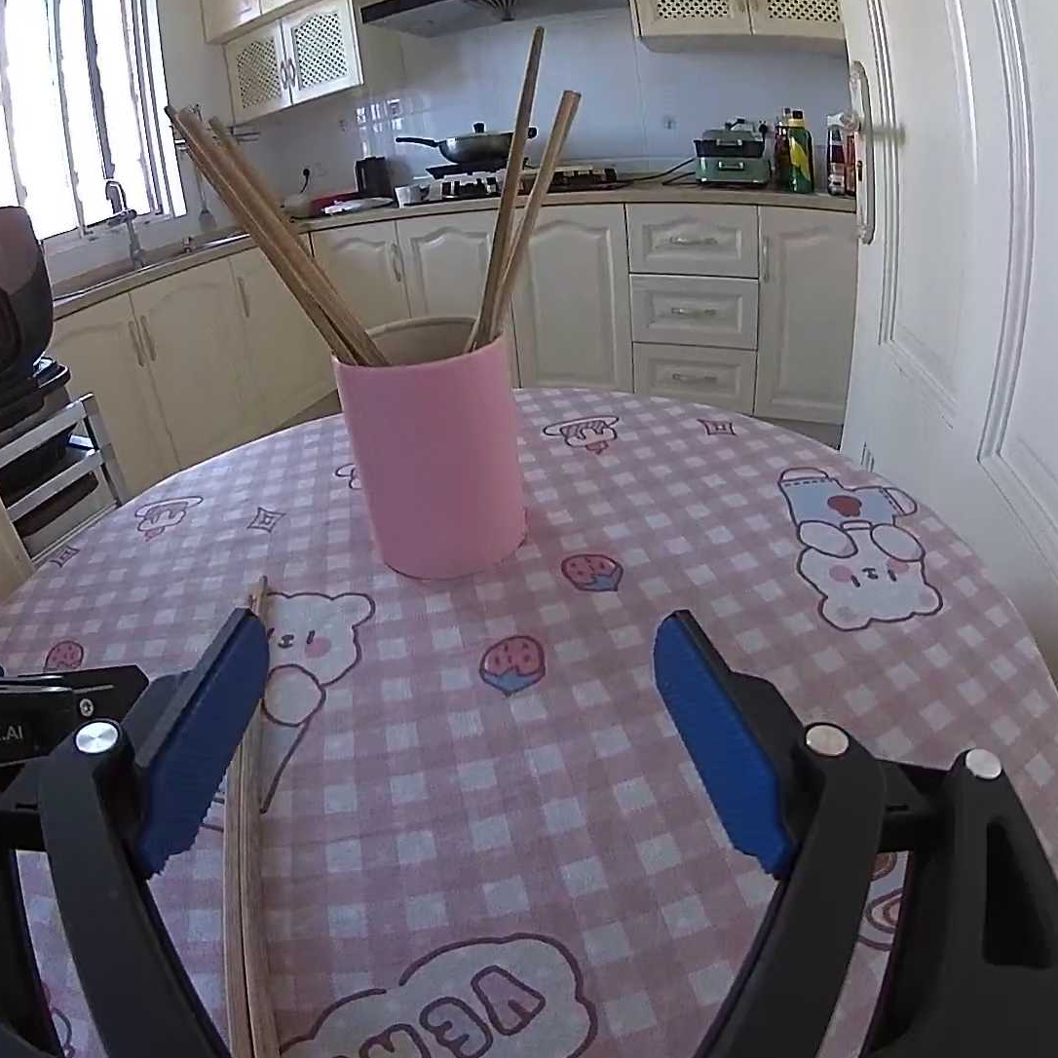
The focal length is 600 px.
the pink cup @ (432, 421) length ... 13.2 centimeters
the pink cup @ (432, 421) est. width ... 7.5 centimeters
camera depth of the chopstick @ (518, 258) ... 25.3 centimeters
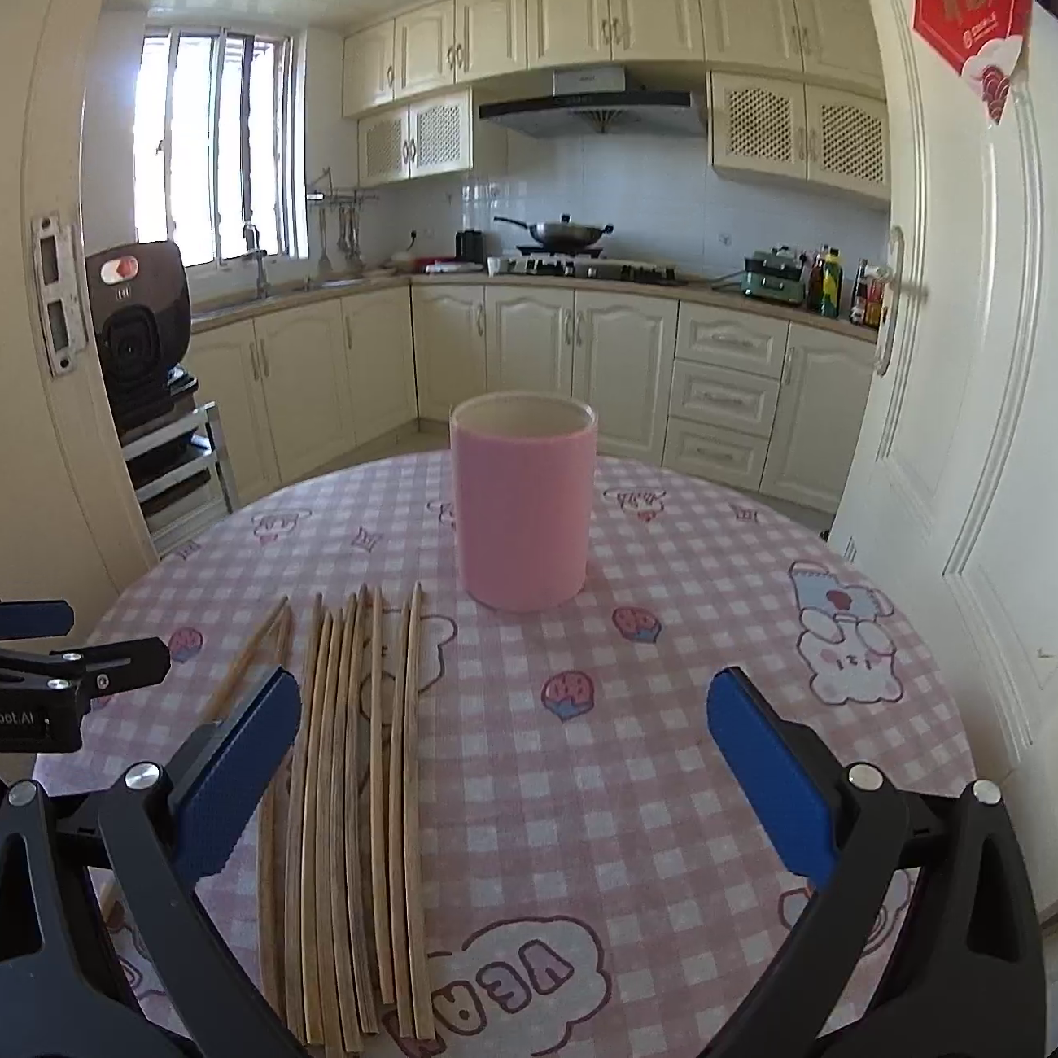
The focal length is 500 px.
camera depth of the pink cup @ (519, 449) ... 23.6 centimeters
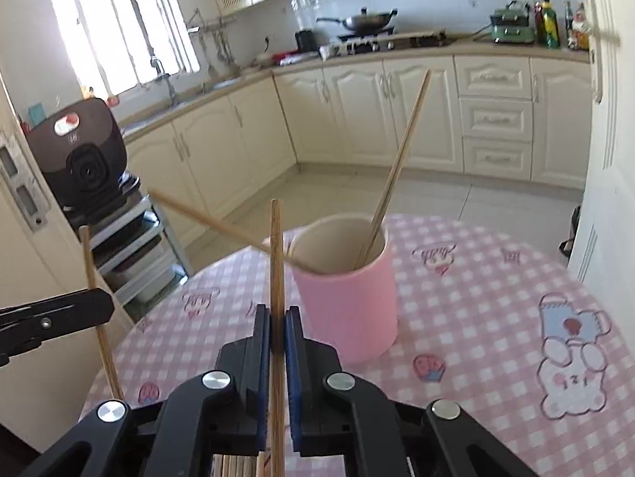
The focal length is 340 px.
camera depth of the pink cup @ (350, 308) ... 23.9 centimeters
